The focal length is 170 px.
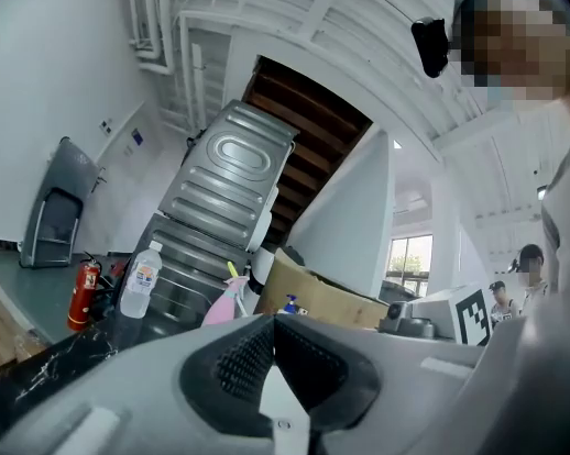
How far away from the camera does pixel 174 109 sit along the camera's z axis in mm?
1888

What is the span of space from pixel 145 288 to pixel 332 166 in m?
2.045

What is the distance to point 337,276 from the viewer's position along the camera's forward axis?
1342 millimetres

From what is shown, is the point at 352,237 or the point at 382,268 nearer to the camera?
the point at 382,268

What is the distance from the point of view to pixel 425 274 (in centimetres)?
236.2

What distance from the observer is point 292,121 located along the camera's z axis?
155.9cm

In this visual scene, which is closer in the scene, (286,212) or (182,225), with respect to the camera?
(182,225)

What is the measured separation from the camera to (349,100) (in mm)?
1272

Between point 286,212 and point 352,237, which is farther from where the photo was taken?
point 286,212

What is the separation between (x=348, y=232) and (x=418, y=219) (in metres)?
1.986

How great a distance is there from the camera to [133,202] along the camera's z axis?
2.134 meters

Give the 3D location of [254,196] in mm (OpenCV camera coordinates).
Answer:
(-157, -165, 848)

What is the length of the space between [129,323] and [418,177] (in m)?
2.655

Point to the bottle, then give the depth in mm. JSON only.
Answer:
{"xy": [142, 280], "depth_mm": 309}

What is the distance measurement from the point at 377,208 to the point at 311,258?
90.1 centimetres

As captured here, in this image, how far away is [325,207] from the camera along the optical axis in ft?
6.808

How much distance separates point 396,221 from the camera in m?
2.790

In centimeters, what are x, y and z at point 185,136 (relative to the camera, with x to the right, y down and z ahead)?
(-169.0, -159.2, 238.3)
